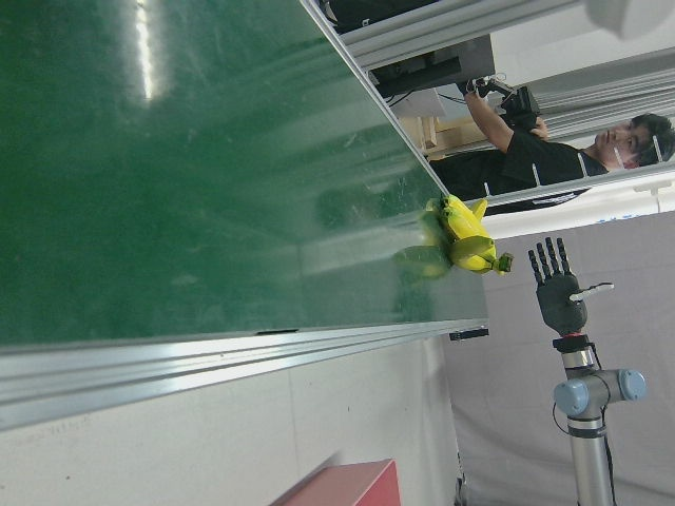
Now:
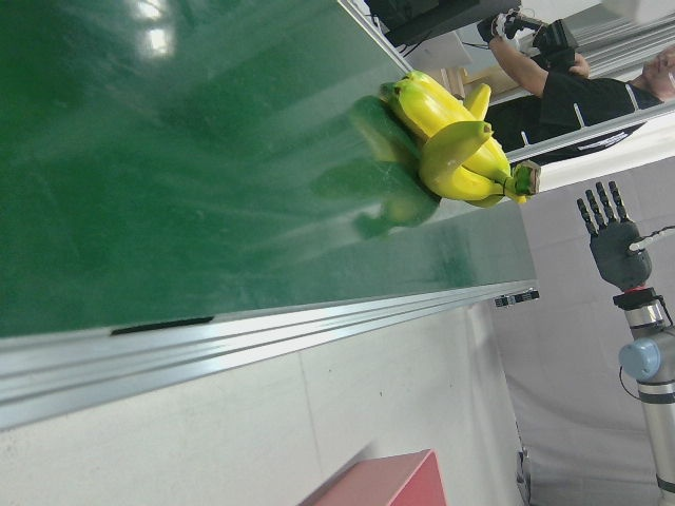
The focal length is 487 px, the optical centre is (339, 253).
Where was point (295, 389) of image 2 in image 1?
[283, 397]
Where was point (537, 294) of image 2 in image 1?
[487, 332]
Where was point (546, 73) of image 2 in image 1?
[512, 132]
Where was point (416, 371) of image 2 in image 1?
[378, 392]
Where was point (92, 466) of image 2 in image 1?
[138, 442]
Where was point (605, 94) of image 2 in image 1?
[560, 158]
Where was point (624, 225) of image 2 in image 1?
[567, 277]
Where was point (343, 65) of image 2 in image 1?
[366, 141]
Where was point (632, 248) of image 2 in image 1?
[572, 298]
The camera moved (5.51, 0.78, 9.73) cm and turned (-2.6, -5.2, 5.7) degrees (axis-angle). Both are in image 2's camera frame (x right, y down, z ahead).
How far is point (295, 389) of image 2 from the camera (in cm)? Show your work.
Match in image 1: (283, 397)
Lens distortion: small
Corrected for the turn = (283, 397) rotated by (2.6, 5.2, -5.7) degrees = (341, 375)
Parallax in x = 341 - 295 = 46 px
Pixels from centre = 341 - 339 = 2 px
Depth = (focal length × move right - pixels from centre × move ahead) / parallax = (487 × 5.51 - 2 × 9.73) / 46 = (2683.37 - 19.46) / 46 = 2663.91 / 46 = 57.9 cm
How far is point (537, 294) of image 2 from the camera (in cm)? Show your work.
Match in image 1: (487, 332)
Lens distortion: small
Corrected for the turn = (487, 332) rotated by (2.6, 5.2, -5.7) degrees = (542, 294)
Parallax in x = 542 - 537 = 5 px, too small to triangulate
Depth ≈ 128.6 cm
